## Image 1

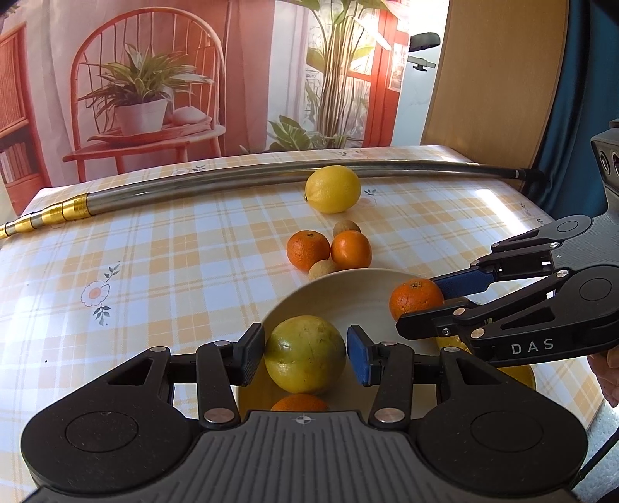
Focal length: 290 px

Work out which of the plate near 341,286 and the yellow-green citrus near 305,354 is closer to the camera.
the yellow-green citrus
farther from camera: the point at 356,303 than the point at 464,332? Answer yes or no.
yes
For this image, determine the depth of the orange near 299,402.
129 millimetres
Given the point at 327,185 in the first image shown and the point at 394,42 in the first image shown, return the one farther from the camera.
the point at 394,42 in the first image shown
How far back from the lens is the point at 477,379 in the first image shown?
74 millimetres
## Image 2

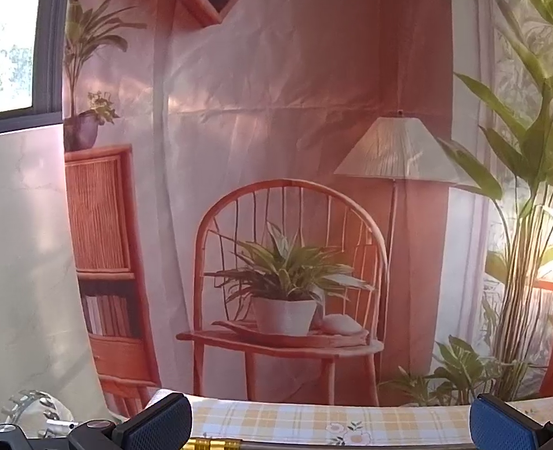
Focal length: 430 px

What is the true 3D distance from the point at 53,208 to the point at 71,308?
303 millimetres
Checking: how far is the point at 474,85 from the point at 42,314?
1250 millimetres
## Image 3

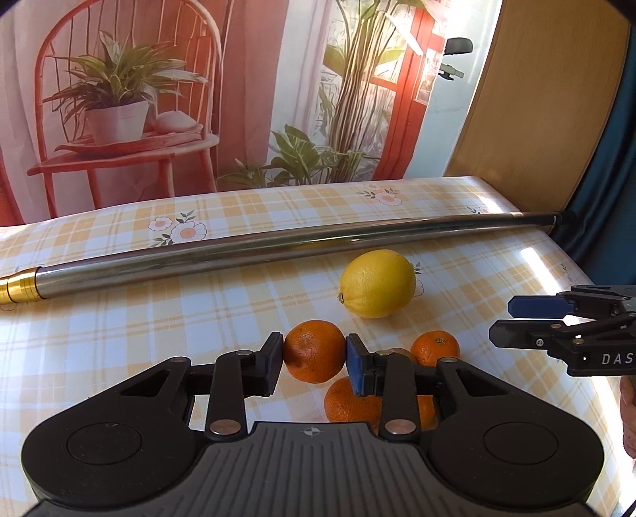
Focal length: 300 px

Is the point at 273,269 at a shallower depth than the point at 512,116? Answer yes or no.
yes
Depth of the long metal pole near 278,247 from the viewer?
259 millimetres
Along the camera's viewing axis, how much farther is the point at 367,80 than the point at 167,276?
312 millimetres
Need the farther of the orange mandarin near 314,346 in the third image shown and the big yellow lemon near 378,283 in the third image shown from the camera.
the big yellow lemon
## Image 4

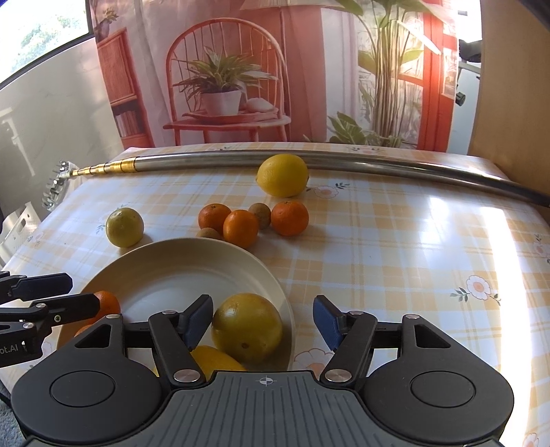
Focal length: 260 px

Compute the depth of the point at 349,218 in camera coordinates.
275 millimetres
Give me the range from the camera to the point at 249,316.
129 millimetres
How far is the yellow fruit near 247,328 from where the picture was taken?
127 millimetres
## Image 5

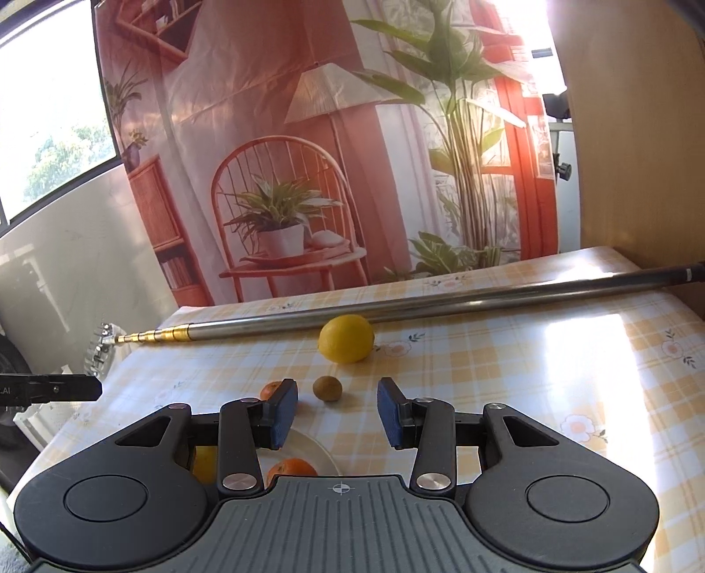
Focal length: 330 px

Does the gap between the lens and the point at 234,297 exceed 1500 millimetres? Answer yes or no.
no
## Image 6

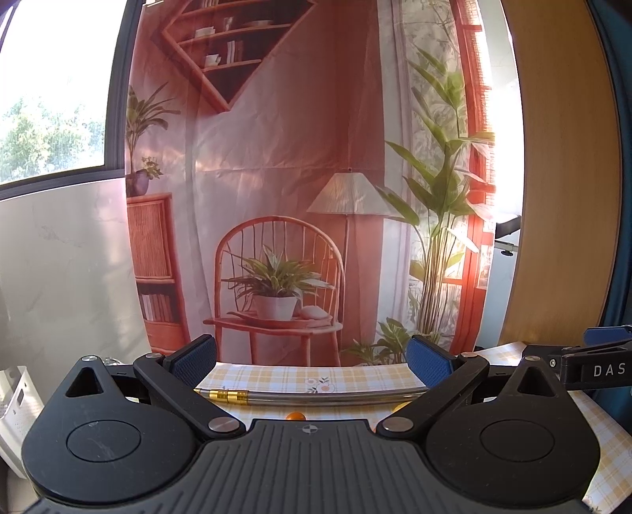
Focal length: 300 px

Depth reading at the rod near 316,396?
521 millimetres
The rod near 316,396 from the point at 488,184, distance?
783 millimetres
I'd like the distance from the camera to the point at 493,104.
702 millimetres
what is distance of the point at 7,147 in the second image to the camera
1025 millimetres
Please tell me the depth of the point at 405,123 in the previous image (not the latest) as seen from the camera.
636 millimetres
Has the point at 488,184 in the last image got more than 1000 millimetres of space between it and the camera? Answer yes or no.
no
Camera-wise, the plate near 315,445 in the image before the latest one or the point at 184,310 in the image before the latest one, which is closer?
the plate near 315,445 in the image before the latest one
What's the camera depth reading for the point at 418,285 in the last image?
881 millimetres
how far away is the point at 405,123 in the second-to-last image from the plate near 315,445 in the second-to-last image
670 millimetres
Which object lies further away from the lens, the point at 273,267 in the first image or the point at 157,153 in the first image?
the point at 157,153 in the first image
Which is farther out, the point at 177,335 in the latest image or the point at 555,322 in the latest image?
the point at 177,335 in the latest image
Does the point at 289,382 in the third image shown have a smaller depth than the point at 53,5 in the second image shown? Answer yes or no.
yes
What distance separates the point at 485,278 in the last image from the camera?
856 millimetres
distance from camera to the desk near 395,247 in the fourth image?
233 millimetres
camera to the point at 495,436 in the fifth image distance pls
72 millimetres
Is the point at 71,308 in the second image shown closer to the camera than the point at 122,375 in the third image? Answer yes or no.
no
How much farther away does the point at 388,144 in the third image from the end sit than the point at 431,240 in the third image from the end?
420 millimetres
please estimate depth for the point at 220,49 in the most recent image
705 millimetres
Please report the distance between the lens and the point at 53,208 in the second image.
1117 millimetres
